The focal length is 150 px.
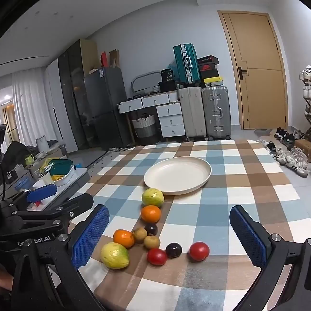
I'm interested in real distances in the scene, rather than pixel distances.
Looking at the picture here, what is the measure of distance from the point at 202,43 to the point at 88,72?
6.731 ft

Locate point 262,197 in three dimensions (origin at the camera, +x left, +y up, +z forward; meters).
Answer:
(-0.246, -0.095, 0.263)

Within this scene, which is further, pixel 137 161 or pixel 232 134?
pixel 232 134

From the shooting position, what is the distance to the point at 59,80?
245.1cm

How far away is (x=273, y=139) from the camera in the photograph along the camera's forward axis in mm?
1501

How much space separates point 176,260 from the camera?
0.645 ft

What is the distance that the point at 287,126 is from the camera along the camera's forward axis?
173.8 centimetres

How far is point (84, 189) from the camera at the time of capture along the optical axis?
49.8 cm

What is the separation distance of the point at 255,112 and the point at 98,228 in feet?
8.56

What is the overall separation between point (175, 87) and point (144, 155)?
1584 mm

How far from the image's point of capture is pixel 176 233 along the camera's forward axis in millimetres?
252

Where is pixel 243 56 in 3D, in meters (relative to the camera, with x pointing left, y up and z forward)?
(-1.318, 1.616, 1.617)

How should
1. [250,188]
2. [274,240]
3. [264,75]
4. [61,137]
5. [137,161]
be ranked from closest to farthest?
[274,240], [250,188], [137,161], [264,75], [61,137]

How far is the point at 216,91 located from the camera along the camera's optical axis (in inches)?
64.08

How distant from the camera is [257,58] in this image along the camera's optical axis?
152.8cm

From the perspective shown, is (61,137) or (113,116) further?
(61,137)

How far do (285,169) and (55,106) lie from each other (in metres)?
4.23
